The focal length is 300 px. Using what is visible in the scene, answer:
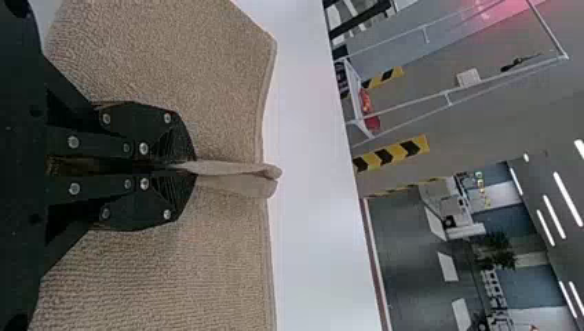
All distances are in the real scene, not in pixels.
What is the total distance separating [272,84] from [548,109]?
2.06m

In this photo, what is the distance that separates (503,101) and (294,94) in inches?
74.66

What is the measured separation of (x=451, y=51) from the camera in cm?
209.4

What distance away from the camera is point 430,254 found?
17.311 feet

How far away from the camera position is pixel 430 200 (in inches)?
264.21

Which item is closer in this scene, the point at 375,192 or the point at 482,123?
the point at 482,123

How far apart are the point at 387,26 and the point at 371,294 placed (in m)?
2.52

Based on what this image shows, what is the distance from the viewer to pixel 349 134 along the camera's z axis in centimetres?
227.8

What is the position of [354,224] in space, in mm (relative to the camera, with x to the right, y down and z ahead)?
(87, 90, 449)

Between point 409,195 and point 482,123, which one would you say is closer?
point 482,123

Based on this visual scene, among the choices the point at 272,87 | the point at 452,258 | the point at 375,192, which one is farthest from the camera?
the point at 452,258

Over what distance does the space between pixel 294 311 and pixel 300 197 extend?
12.2 centimetres

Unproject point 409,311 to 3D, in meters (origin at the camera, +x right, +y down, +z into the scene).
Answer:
(1.295, 1.678, 3.396)

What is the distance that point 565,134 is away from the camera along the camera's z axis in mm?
2047

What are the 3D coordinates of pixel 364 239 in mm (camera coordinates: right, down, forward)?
(104, 115, 458)

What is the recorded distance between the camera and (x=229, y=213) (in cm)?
24.9

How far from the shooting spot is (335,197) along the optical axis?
0.42 meters

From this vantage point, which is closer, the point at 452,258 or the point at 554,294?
the point at 452,258

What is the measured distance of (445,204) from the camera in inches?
305.72

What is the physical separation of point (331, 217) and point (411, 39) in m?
2.31

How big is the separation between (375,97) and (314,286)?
219.9cm

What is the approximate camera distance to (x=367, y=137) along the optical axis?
220.6cm

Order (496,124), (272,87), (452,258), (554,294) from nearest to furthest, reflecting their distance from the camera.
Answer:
(272,87)
(496,124)
(452,258)
(554,294)
